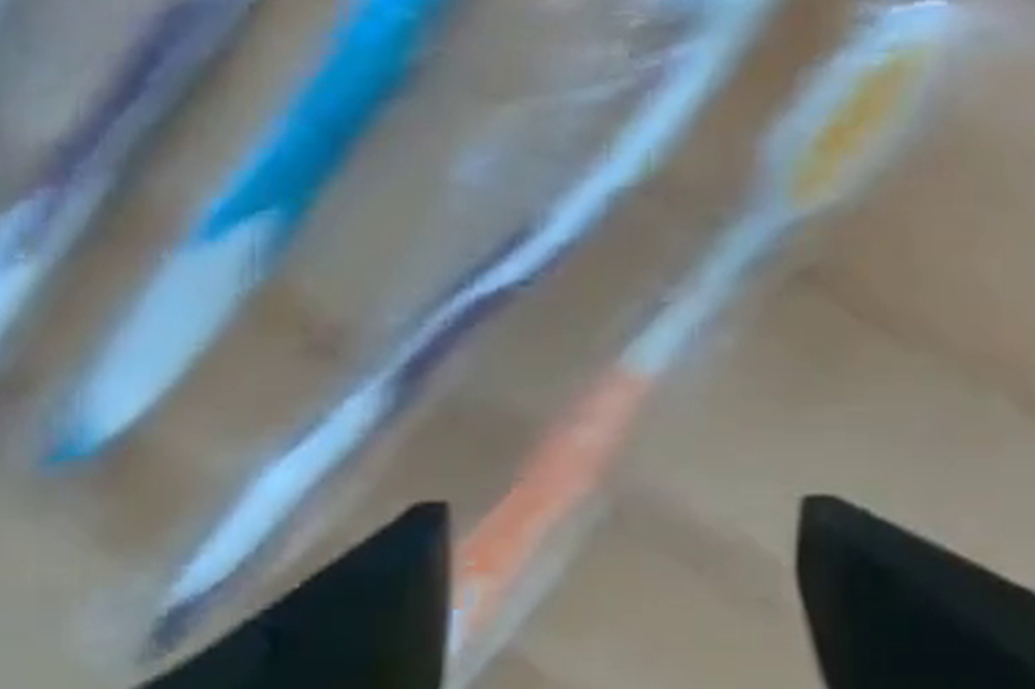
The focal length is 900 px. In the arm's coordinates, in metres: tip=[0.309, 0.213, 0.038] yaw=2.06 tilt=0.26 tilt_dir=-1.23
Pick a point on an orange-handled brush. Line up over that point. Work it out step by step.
Orange-handled brush: pixel (591, 457)
Where the gripper would land: (693, 409)
Gap right in the picture ≈ -0.018 m
Gap up in the picture ≈ -0.010 m
Picture right, in the arm's axes = (cos(yaw), sin(yaw)) = (cos(2.06), sin(2.06)) = (-0.470, 0.883)
Picture up, in the arm's axes = (-sin(yaw), cos(yaw)) = (-0.883, -0.470)
Move = gap right * picture right + gap up * picture up = -0.018 * (-0.470, 0.883) + (-0.010) * (-0.883, -0.470) = (0.017, -0.011) m
New position = tip + move = (0.309, 0.213) + (0.017, -0.011) = (0.326, 0.202) m
Distance to move = sqrt(0.017^2 + (-0.011)^2) = 0.02025 m
Lined up to begin with (within 0.02 m)? 0.02025 >= 0.02, so no
